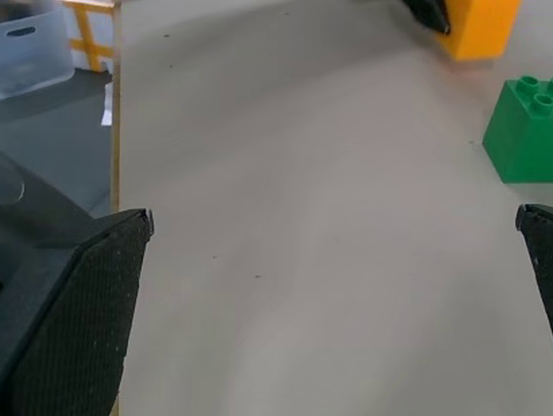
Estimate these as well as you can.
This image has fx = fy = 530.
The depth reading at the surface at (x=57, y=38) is 1.240 m.
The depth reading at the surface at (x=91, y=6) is 1.203 m.
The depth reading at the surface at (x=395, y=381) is 0.174 m.
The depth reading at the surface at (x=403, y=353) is 0.181 m.
